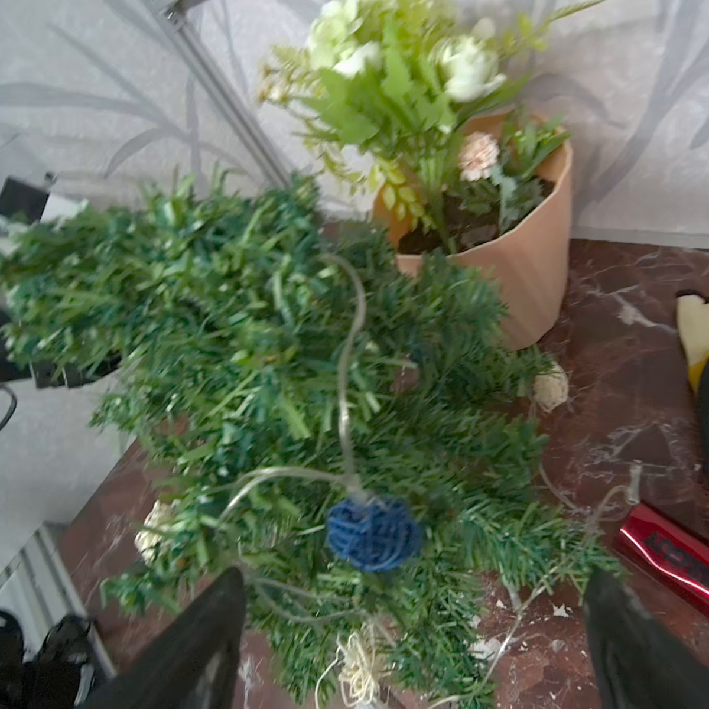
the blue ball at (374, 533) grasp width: 31 millimetres
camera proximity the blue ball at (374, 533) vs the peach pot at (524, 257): The blue ball
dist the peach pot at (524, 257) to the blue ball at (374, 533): 283 millimetres
